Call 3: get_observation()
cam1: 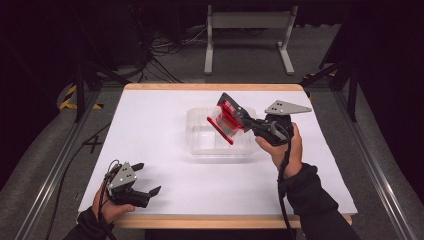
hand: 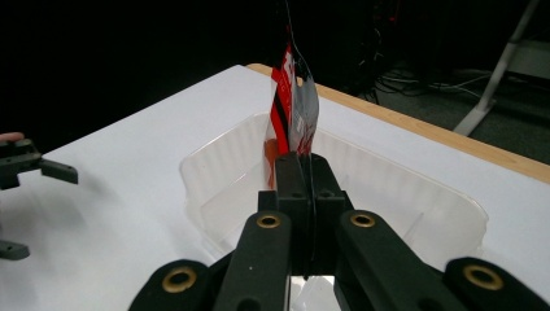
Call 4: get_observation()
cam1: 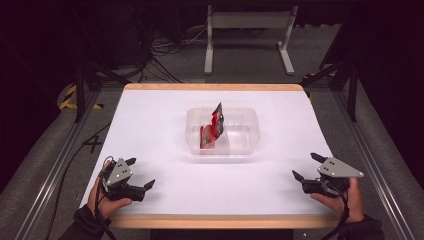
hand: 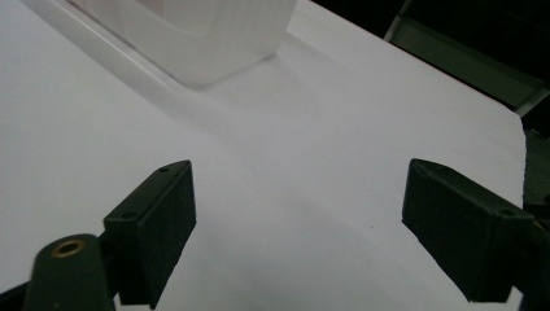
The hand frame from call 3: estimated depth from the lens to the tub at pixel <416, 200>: 24.4cm
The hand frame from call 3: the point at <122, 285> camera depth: 27.7cm
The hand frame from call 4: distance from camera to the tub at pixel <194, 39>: 19.5cm
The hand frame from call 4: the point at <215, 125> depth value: 21.8cm
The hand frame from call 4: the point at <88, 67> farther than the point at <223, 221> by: 5.4cm
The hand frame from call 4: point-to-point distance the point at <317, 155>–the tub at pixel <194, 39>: 12.4cm
